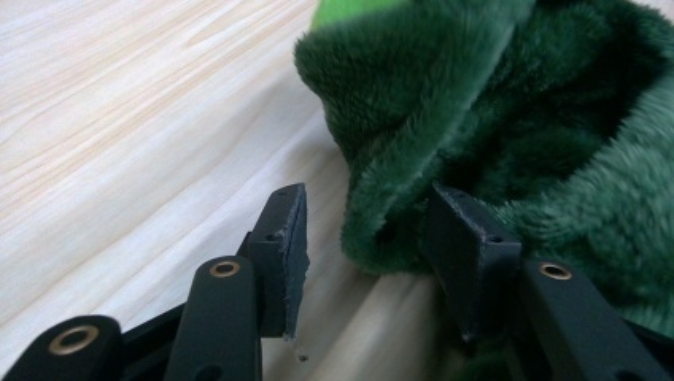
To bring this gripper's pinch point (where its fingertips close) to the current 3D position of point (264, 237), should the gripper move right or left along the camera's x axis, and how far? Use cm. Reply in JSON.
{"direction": "left", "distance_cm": 2.5}

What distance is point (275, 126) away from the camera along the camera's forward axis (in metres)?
0.151

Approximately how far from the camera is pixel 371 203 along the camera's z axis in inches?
3.98

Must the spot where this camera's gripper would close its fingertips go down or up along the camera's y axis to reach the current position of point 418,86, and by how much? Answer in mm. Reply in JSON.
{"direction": "up", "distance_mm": 36}

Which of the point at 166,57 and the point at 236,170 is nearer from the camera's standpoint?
the point at 236,170

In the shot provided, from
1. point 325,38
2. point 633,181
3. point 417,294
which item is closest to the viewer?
point 633,181

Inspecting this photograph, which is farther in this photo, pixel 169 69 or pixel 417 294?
pixel 169 69

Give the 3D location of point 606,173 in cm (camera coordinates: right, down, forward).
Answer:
(6.5, -0.4, 8.2)

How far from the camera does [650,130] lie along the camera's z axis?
0.079 m

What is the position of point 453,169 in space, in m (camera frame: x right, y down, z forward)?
(0.032, -0.006, 0.095)

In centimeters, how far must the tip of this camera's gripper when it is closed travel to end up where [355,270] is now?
2.6

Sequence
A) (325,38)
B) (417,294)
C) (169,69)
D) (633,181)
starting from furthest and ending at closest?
(169,69) → (417,294) → (325,38) → (633,181)

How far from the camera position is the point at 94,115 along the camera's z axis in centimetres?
13.9

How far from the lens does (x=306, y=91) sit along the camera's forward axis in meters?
0.164

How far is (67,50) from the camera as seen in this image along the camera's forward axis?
152mm

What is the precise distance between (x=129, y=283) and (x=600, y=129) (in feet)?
0.481

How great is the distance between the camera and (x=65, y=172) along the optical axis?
0.413ft

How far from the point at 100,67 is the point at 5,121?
0.041 meters

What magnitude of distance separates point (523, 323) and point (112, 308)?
0.380ft

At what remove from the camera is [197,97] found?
151 mm

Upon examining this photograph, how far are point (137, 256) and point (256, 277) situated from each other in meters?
0.068

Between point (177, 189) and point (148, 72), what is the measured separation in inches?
2.46

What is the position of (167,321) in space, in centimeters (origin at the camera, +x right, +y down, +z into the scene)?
(-3.2, 2.5, 6.5)

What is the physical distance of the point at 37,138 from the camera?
0.130 m

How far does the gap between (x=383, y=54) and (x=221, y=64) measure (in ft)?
0.326

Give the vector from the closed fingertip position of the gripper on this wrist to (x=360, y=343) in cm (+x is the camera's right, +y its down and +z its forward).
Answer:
(-0.2, 4.4, 0.3)

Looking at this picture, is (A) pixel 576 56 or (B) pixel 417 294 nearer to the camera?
(A) pixel 576 56
